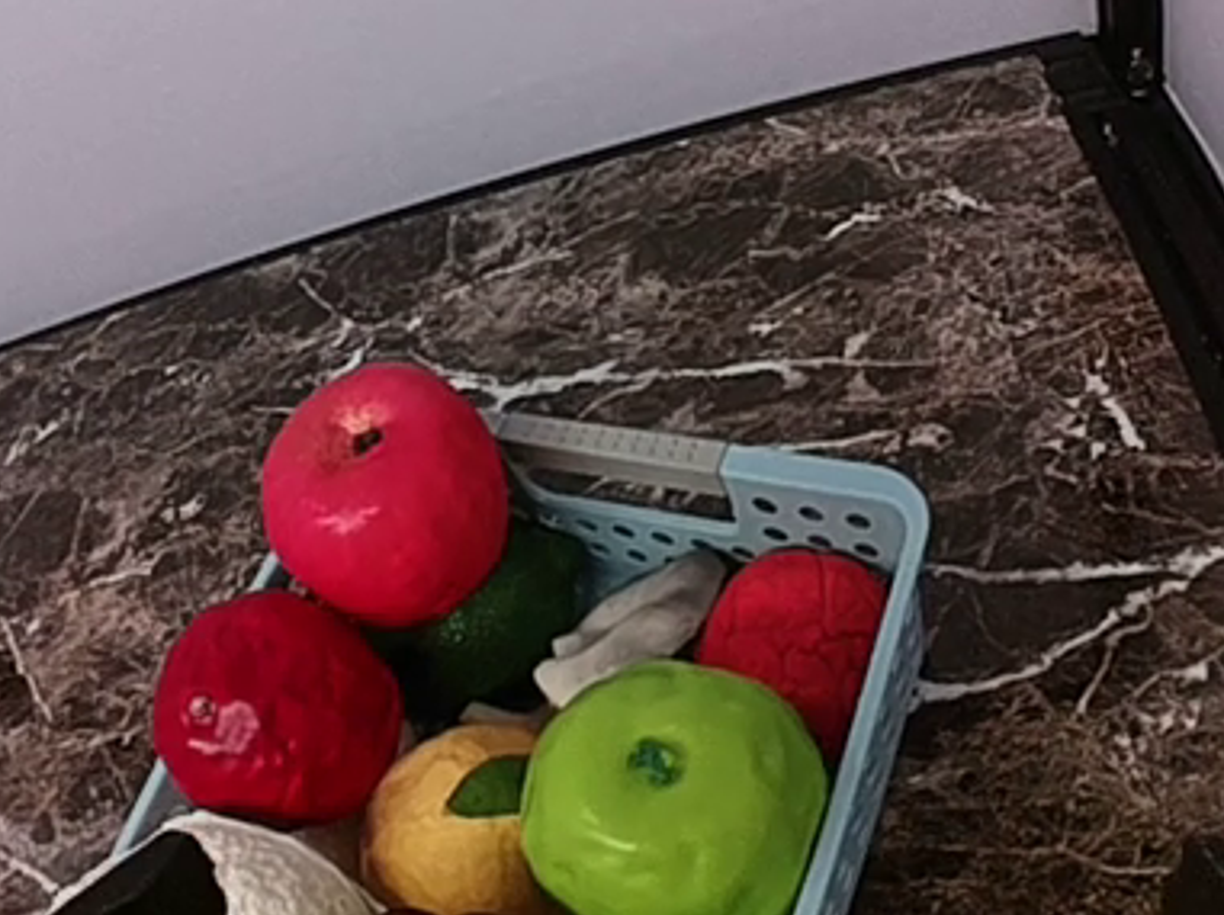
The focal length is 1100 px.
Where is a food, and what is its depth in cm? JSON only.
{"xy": [380, 470], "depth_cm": 30.0}
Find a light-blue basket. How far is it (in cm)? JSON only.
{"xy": [788, 499], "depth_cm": 32.0}
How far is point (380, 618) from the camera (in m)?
0.31
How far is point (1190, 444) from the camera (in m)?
0.37
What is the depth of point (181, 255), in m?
0.64
